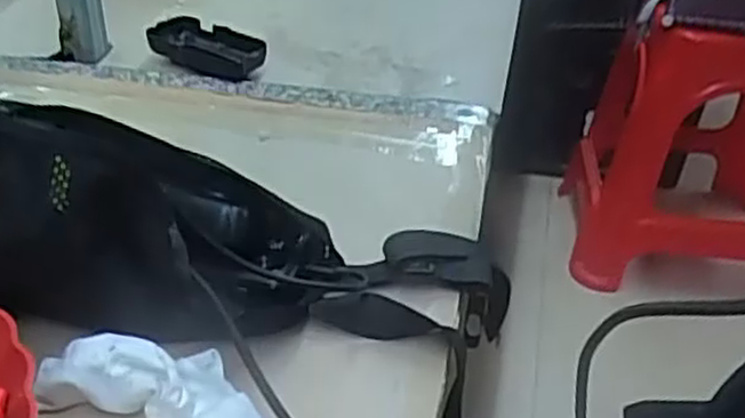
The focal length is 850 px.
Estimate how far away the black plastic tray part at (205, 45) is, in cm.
76.1
